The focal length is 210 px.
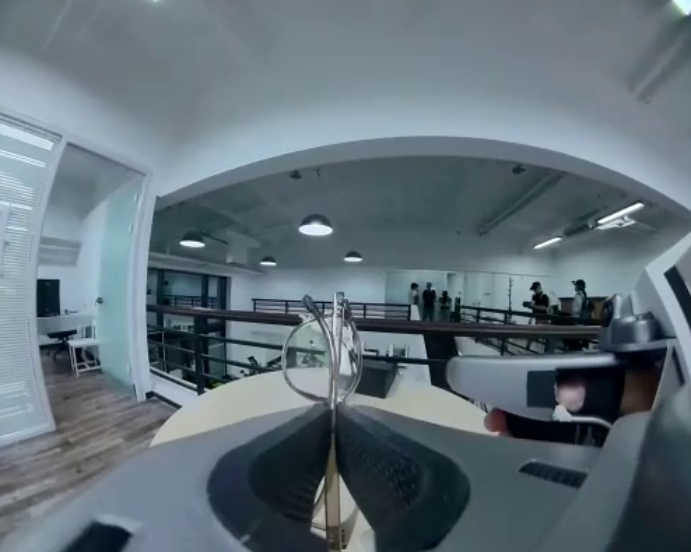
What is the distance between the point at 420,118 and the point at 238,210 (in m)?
3.972

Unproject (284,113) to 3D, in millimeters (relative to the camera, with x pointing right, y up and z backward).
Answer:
(-396, 1147, -1270)

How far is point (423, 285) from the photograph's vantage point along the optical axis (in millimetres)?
5246

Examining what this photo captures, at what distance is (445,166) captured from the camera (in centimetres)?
286.8

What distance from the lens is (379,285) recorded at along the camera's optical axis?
5222 millimetres

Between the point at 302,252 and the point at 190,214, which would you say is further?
the point at 302,252

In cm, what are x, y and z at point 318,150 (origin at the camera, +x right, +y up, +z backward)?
(-14.9, 75.3, -117.2)

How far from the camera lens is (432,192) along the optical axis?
11.671ft

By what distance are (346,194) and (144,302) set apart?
3.371 m

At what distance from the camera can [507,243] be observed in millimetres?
4659

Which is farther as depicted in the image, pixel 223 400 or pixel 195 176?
pixel 195 176

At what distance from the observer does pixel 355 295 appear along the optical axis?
208.02 inches

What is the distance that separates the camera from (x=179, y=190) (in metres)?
1.405

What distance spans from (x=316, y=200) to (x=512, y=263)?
481.8cm

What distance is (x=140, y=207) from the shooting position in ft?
4.187

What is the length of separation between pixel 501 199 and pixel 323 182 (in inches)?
127.68

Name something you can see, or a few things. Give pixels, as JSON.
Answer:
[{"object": "lenses", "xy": [322, 351]}]

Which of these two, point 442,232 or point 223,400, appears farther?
point 442,232
